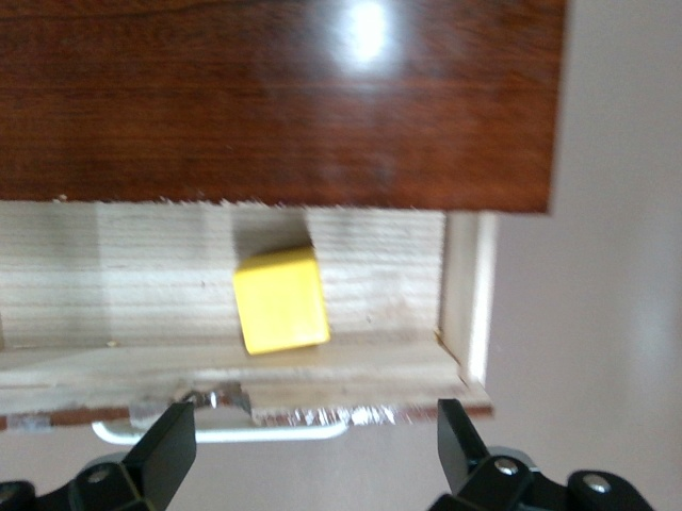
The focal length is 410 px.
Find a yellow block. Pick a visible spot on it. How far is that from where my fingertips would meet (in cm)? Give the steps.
Where the fingertips would meet: pixel (316, 407), depth ≈ 16.4 cm
Yellow block: pixel (278, 286), depth ≈ 25.9 cm
Forward = object depth - fingertip depth = 25.9 - 16.4 = 9.5 cm
Right of the fingertips ≈ -3.0 cm
Down from the fingertips ≈ -4.1 cm
Total distance = sqrt(forward^2 + right^2 + down^2) = sqrt(9.5^2 + (-3.0)^2 + (-4.1)^2) = 10.8 cm
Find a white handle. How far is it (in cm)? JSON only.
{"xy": [119, 433], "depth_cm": 25.8}
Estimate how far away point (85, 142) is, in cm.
18.1
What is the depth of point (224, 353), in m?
0.280
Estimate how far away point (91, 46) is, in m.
0.175
